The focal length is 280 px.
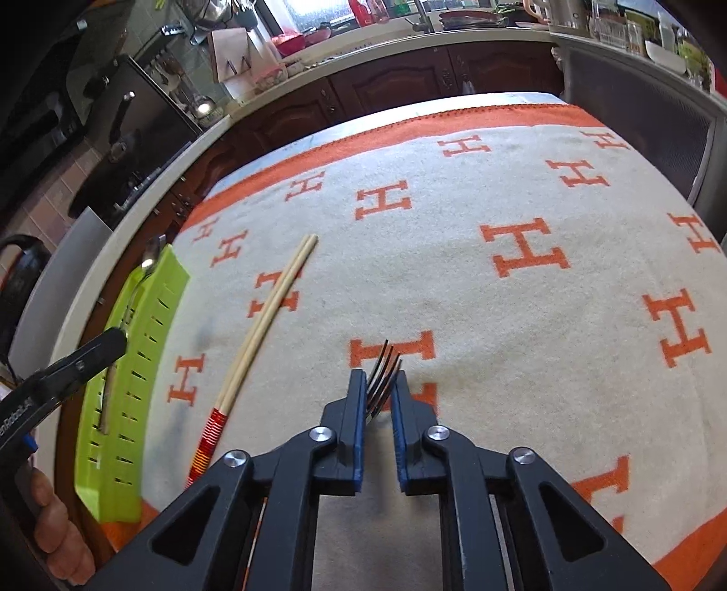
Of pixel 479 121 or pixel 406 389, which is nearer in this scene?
pixel 406 389

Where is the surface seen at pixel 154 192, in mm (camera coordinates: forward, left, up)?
(423, 486, 264)

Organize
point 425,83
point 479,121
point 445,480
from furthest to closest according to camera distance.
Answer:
point 425,83
point 479,121
point 445,480

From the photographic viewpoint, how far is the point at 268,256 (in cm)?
23.1

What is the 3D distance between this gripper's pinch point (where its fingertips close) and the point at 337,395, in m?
0.025

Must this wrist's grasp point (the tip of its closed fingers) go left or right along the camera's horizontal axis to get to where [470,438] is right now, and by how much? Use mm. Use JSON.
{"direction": "right", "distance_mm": 40}

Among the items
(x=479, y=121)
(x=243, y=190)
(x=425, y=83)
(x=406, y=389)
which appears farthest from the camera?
(x=425, y=83)

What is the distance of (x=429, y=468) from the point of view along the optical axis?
0.070m

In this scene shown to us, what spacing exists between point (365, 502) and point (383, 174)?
25.7 centimetres

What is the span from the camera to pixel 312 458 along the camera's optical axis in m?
0.070

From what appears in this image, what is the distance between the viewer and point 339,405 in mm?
99

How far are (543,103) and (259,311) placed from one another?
16.99 inches

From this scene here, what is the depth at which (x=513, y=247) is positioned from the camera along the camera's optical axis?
152mm

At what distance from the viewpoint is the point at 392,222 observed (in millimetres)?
199

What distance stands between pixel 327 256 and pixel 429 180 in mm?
108

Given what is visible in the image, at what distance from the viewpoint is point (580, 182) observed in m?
0.163

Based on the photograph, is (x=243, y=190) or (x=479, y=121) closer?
(x=479, y=121)

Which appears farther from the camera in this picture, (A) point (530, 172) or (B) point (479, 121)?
(B) point (479, 121)

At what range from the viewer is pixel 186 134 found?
62.1cm

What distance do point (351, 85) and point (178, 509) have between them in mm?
944

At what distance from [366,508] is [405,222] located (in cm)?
18.1

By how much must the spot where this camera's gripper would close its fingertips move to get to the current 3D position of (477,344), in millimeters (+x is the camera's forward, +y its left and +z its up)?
(1, -49, 21)

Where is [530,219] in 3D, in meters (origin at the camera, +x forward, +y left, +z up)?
(0.159, -0.103, 0.062)

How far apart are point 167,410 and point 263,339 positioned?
4.75 inches

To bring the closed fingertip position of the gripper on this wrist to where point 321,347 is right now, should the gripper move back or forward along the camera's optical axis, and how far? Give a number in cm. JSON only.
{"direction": "forward", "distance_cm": 3.1}

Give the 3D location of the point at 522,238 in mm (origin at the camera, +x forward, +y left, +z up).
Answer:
(154, -92, 47)

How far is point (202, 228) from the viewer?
345 mm
